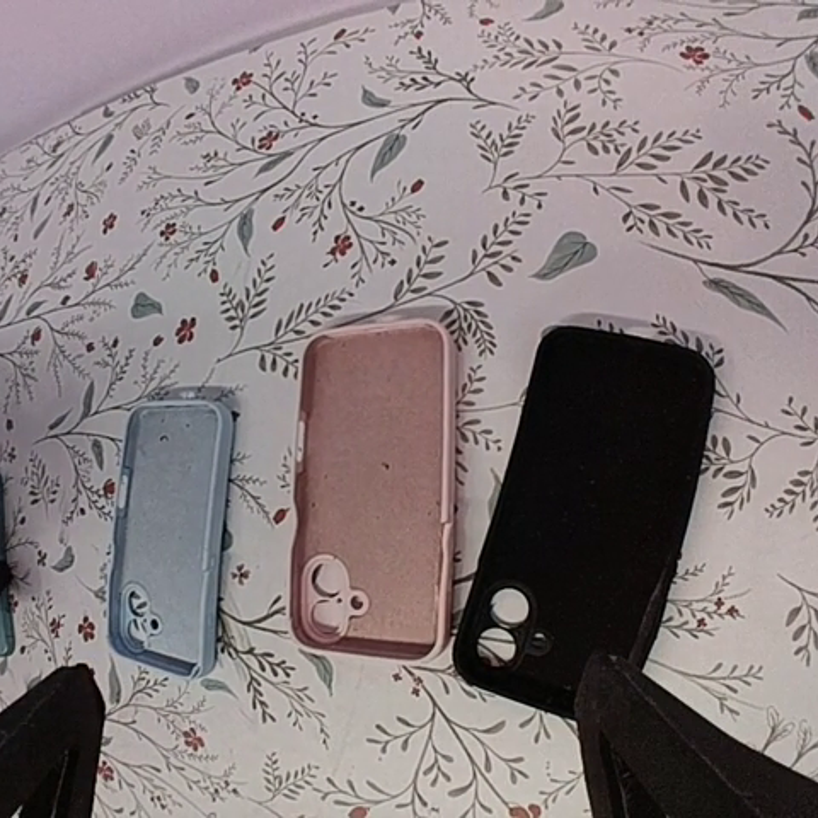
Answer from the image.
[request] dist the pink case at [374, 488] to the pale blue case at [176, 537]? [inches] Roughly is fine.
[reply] 5 inches
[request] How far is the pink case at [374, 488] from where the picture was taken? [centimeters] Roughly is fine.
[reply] 26 centimeters
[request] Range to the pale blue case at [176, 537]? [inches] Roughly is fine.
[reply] 12 inches
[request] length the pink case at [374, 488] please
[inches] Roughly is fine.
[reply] 6 inches
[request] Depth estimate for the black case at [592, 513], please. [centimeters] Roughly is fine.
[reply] 21 centimeters
